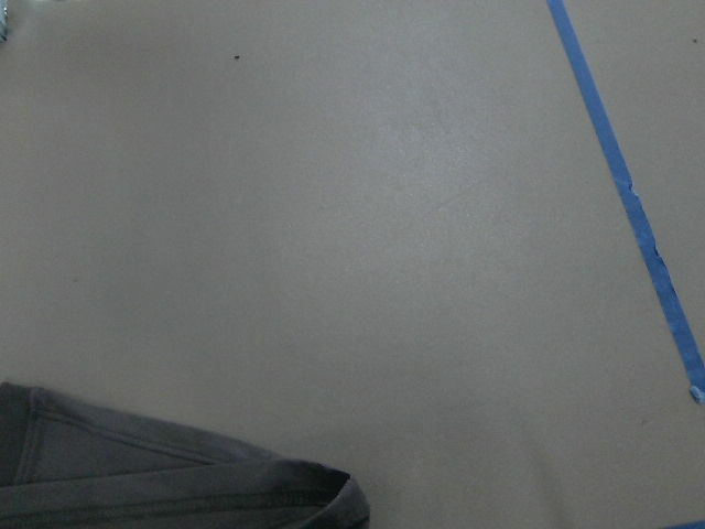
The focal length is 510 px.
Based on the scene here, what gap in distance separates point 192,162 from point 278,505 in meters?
0.21

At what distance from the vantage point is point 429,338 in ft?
0.91

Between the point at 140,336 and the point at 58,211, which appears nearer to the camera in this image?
the point at 140,336

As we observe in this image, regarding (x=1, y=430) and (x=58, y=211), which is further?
(x=58, y=211)

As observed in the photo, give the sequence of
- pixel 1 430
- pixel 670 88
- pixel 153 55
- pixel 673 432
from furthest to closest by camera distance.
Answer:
1. pixel 153 55
2. pixel 670 88
3. pixel 1 430
4. pixel 673 432

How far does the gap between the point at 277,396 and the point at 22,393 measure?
144mm

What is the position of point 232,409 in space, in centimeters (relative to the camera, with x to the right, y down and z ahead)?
(-6.5, 7.8, 27.3)

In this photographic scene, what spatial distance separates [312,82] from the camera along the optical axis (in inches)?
13.19

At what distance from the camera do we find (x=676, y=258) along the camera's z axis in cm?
28.2

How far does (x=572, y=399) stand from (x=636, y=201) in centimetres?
12.1

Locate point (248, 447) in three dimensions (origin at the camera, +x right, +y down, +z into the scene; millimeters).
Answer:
(-55, 97, 266)

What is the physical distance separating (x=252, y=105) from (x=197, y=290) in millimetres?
127

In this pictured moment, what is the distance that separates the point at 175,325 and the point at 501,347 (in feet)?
0.59

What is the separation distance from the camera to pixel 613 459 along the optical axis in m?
0.25

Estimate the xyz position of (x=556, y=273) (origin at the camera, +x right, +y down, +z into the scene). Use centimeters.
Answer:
(11.3, 0.6, 28.4)

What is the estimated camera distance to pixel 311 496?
10.07 inches

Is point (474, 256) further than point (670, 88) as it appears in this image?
No

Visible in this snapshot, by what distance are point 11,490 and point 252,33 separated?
31.1cm

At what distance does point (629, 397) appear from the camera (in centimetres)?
26.1

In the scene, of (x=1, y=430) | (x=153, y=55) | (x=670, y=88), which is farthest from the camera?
(x=153, y=55)

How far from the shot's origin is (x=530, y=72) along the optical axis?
0.33 meters

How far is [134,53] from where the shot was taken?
353mm

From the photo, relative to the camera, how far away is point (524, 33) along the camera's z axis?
1.102 ft
